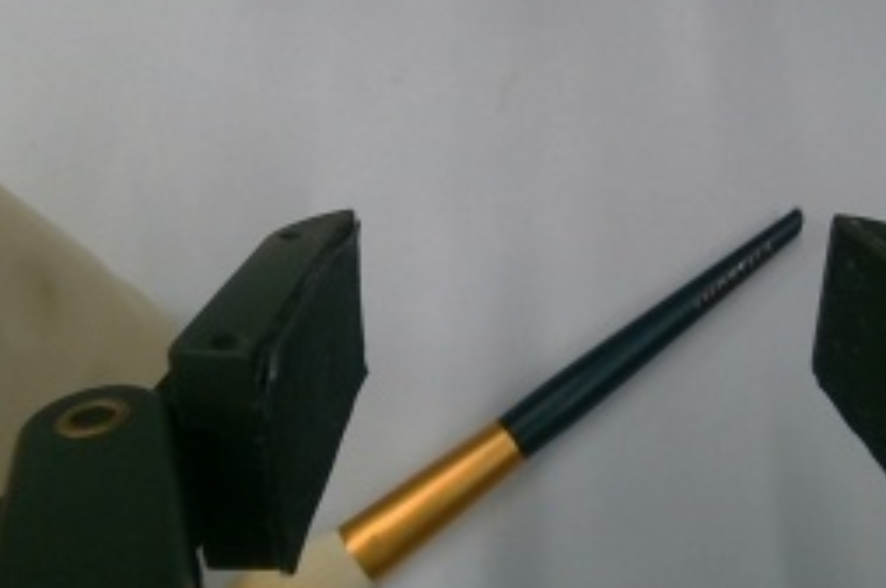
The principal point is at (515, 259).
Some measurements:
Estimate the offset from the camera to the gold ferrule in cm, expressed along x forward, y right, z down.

(18.0, -2.6, 6.2)

